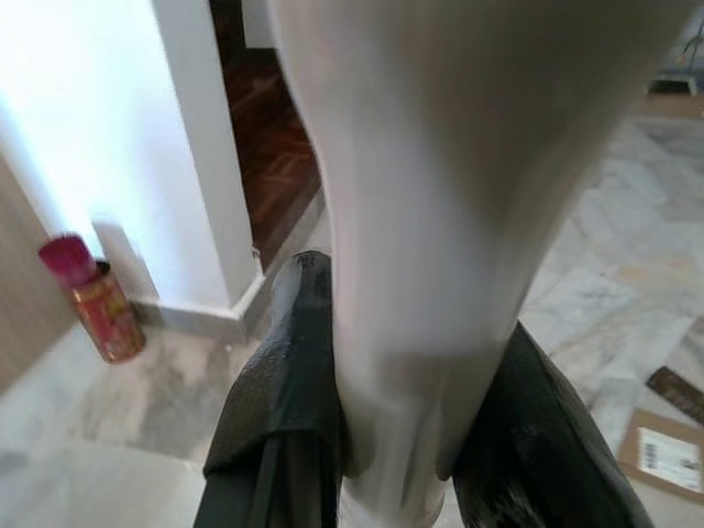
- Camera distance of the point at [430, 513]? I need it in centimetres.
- 8.1 cm
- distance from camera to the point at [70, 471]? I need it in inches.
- 32.0 in
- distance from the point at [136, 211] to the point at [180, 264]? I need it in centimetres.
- 13.4 cm
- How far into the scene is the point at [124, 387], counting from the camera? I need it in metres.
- 0.942 m
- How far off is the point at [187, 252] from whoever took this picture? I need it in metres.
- 0.894 m
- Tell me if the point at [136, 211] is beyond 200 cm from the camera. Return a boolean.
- False
